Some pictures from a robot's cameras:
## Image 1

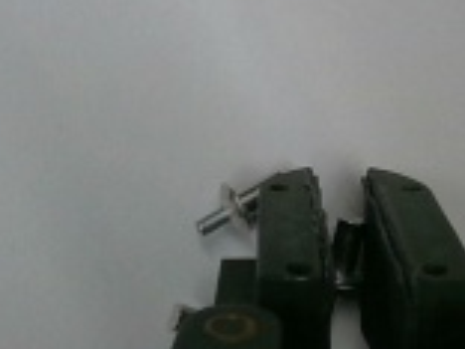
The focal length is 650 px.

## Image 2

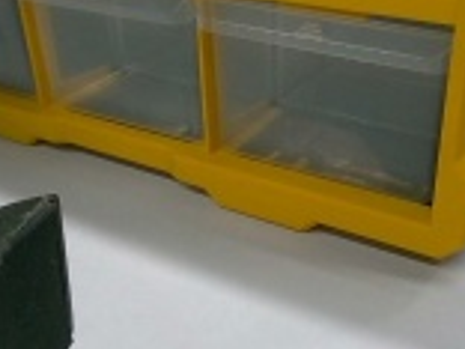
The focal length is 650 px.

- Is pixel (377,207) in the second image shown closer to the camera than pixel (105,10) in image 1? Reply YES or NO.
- NO
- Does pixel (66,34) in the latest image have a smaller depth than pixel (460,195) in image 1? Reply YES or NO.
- NO
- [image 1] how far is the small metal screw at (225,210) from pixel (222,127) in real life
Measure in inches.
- 0.6 inches
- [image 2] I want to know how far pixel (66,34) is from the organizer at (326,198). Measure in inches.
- 6.9 inches
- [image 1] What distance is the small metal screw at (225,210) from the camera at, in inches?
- 4.4 inches
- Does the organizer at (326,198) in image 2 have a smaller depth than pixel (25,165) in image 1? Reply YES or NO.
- NO
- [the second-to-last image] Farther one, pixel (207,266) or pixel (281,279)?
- pixel (207,266)
